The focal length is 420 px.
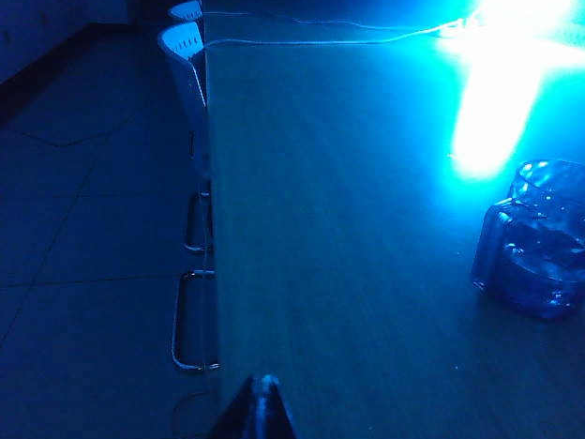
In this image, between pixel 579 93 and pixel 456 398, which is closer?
pixel 456 398

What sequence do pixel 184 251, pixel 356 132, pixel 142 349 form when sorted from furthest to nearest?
pixel 184 251 → pixel 142 349 → pixel 356 132

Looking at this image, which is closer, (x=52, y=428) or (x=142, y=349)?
(x=52, y=428)

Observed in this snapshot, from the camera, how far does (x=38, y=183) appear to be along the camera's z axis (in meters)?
2.277

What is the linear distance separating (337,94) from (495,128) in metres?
0.289

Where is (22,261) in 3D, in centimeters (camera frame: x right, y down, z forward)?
(-108.1, 16.8, 173.7)

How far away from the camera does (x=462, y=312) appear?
311 millimetres

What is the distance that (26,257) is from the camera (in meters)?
1.762

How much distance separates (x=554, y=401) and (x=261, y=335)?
0.594 feet

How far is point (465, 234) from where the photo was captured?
403mm

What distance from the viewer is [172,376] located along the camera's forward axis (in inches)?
51.59

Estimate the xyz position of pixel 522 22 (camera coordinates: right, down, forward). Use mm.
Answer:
(801, -684, 1475)

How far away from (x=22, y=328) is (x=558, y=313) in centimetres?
161.0

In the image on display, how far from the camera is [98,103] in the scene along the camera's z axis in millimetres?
3365

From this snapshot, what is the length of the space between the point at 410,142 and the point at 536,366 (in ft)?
1.303

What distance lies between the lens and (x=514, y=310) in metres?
0.312

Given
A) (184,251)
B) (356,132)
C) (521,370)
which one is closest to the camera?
(521,370)

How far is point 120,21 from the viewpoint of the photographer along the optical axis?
5.023 meters

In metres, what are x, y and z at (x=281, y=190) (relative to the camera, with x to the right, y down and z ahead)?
(-0.012, -0.031, 0.464)

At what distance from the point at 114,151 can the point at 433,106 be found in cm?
232.3

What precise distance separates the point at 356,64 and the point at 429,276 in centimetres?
82.1

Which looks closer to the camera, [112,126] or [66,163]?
[66,163]

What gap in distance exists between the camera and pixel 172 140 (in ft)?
9.328
